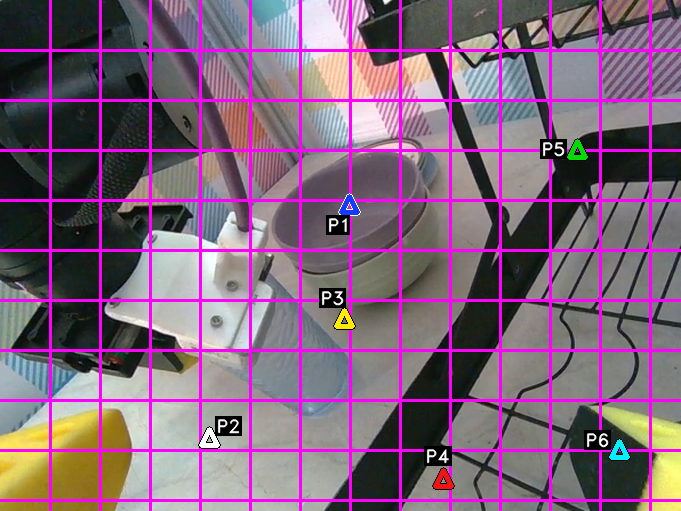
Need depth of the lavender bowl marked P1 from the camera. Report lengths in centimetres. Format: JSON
{"estimate_cm": 49.6}

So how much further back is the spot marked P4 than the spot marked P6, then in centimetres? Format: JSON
{"estimate_cm": 20.7}

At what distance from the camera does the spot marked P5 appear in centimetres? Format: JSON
{"estimate_cm": 37.1}

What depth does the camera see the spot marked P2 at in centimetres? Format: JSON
{"estimate_cm": 42.3}

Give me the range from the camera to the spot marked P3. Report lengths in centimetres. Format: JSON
{"estimate_cm": 46.3}

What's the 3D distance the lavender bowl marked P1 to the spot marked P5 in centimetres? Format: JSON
{"estimate_cm": 22.8}

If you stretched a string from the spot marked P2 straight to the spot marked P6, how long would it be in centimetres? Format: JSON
{"estimate_cm": 41.0}

